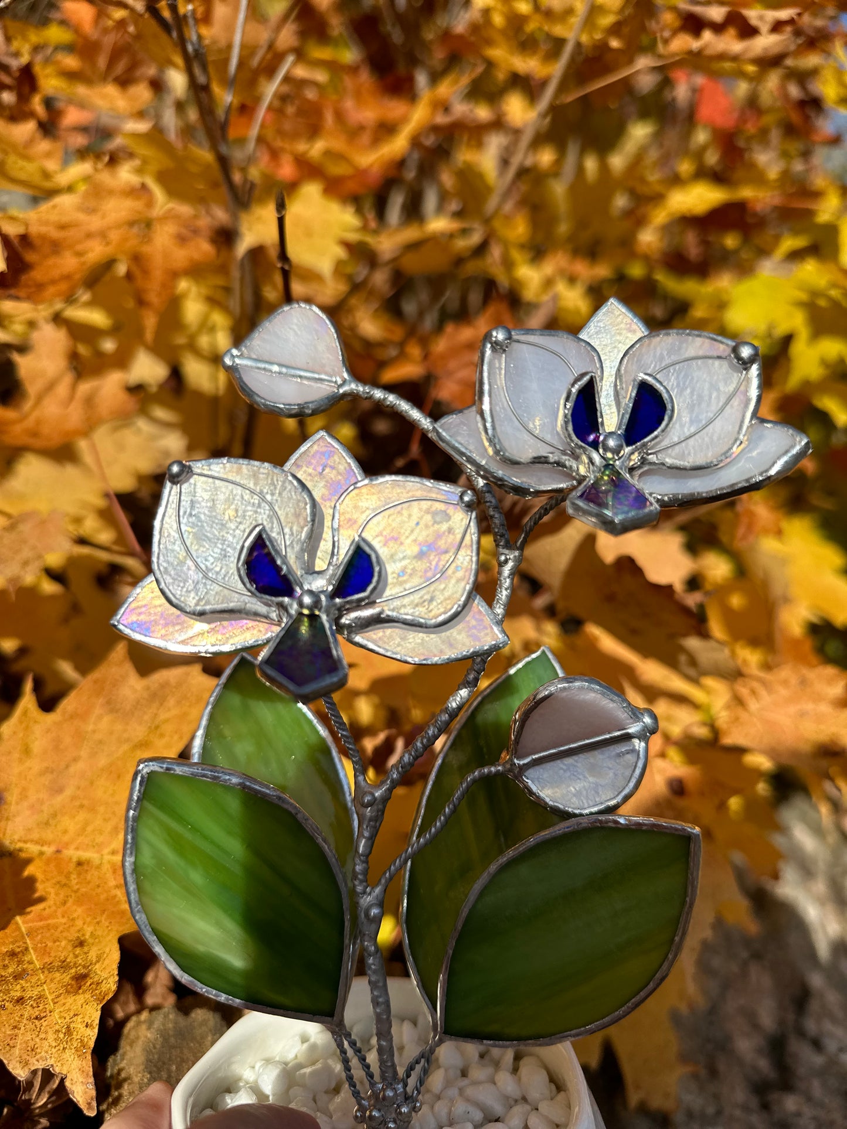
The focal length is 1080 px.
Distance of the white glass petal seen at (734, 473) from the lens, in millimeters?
222 millimeters

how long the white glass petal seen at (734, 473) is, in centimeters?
3.5 centimeters

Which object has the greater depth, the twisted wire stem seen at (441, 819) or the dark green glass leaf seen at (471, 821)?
The dark green glass leaf

